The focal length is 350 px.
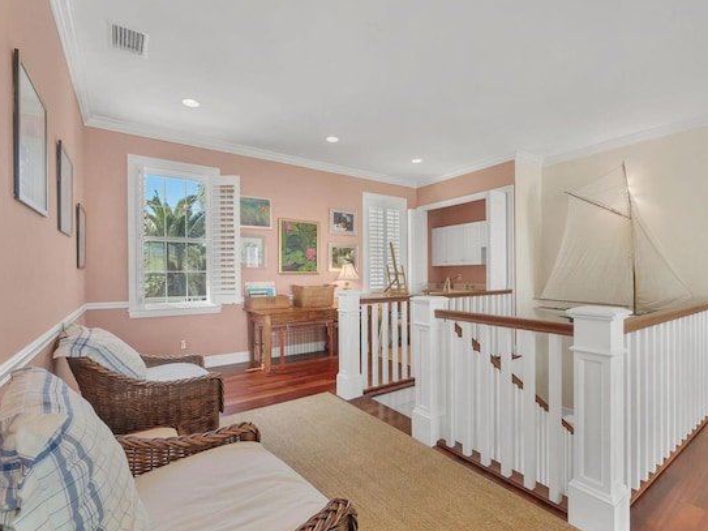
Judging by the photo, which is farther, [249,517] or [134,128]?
[134,128]

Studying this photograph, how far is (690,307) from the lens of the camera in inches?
89.7

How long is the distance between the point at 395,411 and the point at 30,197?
108 inches

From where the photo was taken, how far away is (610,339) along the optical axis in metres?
1.50

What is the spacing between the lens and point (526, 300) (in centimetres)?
477

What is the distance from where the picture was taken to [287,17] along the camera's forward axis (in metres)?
2.20

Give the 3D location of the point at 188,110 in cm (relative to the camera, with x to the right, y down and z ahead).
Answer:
(-164, -154, 350)

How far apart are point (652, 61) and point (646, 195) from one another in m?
1.86

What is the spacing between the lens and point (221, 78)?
291 centimetres

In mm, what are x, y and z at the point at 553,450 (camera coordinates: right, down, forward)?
(1024, 950, 1780)

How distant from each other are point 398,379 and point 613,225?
9.32 ft

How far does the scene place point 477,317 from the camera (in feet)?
7.07

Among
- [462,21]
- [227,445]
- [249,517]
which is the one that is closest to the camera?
[249,517]

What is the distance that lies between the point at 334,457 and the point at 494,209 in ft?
12.2

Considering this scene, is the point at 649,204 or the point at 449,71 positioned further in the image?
the point at 649,204

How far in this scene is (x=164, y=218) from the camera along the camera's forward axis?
13.5ft

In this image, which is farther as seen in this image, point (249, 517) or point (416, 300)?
point (416, 300)

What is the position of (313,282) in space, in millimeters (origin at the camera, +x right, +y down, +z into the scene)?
(-582, 249, 5091)

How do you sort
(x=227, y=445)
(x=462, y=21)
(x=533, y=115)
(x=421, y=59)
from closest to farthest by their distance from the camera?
(x=227, y=445), (x=462, y=21), (x=421, y=59), (x=533, y=115)

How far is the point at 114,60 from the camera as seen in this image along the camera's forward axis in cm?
266

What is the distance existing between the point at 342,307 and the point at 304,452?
4.23 ft

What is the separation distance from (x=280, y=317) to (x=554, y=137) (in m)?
3.95

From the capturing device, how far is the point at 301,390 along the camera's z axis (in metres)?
3.49
